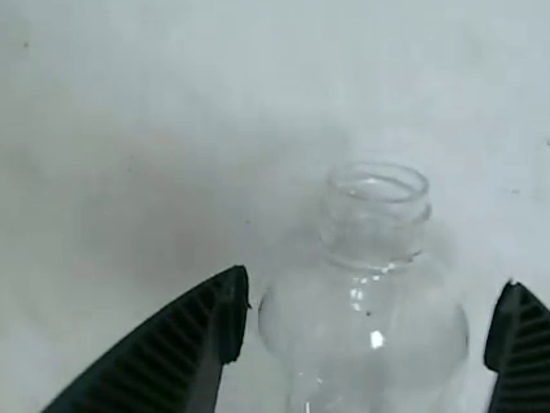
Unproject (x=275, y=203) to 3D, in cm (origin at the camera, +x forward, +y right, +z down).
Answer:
(13.3, 0.0, -0.1)

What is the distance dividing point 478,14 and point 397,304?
0.217 ft

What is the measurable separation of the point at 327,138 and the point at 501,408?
0.208 feet

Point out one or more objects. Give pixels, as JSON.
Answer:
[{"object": "uncapped bottle", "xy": [363, 346]}]

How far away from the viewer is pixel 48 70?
0.406ft

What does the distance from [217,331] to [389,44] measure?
66mm

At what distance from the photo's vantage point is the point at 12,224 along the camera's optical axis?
140 millimetres

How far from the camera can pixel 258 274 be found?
14.1 cm

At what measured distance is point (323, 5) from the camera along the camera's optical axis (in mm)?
115

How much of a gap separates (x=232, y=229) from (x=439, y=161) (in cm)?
4.9

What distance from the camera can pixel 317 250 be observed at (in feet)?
0.45

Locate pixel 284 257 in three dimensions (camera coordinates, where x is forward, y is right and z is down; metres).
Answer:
(0.138, 0.002, 0.012)

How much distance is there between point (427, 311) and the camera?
0.457 ft

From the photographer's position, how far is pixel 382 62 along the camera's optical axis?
11.8 cm

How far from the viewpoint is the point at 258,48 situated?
11.9 centimetres
